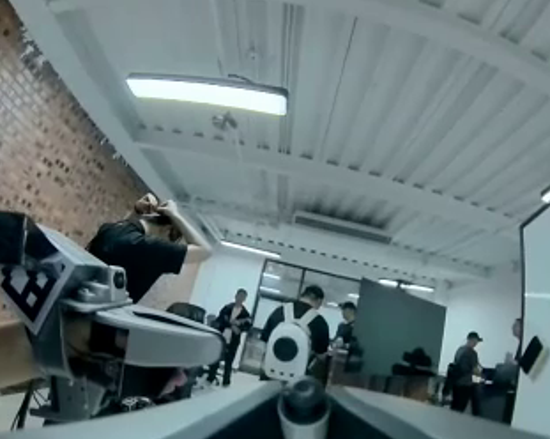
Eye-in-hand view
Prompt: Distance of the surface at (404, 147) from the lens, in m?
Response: Approximately 2.297 meters

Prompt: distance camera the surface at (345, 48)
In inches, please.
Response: Approximately 63.6 inches

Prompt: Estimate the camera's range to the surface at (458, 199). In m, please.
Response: Approximately 2.700 meters

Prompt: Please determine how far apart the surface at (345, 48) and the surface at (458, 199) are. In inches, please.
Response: Approximately 85.7 inches

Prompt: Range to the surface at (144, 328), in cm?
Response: Approximately 18.8 centimeters

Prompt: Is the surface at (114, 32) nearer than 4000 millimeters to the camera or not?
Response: Yes

